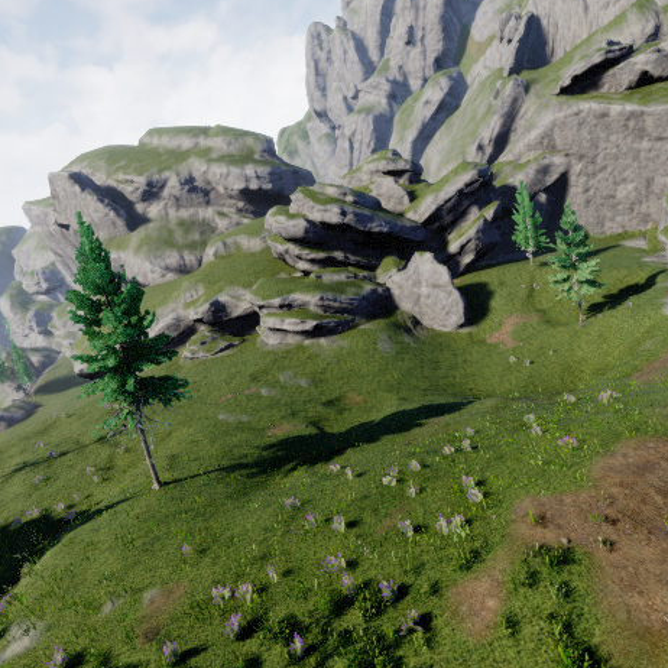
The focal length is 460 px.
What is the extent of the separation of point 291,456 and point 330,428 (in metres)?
4.90

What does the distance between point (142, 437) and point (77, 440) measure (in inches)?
644

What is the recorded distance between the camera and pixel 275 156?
75.6m

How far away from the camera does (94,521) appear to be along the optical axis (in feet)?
82.2

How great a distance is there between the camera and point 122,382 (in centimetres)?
2482

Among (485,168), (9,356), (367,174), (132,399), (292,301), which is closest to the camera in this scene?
(132,399)

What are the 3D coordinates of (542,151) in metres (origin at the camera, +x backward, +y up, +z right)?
(-62.88, 25.94, 29.40)

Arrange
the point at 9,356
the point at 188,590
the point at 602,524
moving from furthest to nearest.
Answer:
the point at 9,356 → the point at 188,590 → the point at 602,524

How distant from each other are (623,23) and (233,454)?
8062 cm

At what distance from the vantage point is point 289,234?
52.4 meters

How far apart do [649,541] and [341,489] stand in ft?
41.6

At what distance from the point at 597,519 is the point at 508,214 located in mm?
55271

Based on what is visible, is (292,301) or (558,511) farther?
(292,301)

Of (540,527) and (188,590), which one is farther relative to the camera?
(188,590)

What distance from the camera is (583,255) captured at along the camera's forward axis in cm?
3992

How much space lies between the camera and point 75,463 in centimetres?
3461

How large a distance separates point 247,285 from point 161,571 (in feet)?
128

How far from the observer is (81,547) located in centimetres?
2230

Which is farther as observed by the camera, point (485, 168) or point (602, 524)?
point (485, 168)

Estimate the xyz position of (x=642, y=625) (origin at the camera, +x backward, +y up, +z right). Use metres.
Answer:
(-12.30, -7.19, 7.70)

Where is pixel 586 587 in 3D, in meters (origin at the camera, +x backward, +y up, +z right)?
(-13.46, -6.89, 6.94)

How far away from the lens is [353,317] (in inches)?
1964

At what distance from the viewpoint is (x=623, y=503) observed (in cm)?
1550
